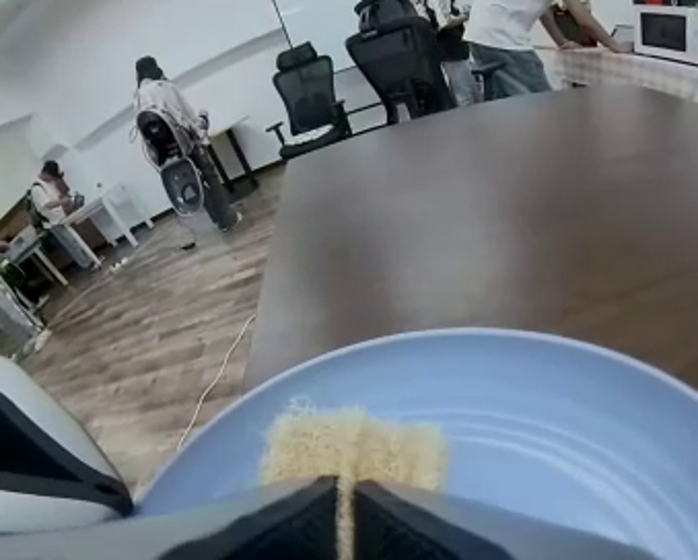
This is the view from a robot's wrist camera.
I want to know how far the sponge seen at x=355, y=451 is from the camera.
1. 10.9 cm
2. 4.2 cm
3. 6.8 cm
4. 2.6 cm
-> 1
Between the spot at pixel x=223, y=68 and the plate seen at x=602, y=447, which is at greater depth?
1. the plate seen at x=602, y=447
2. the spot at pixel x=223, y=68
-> 2
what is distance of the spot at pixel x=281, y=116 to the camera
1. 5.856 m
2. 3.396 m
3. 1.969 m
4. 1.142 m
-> 2
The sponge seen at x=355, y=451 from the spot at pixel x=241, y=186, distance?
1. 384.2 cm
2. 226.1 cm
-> 1
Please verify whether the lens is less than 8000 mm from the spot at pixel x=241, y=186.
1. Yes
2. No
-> 1
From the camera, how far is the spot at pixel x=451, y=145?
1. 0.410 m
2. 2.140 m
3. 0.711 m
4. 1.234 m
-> 1
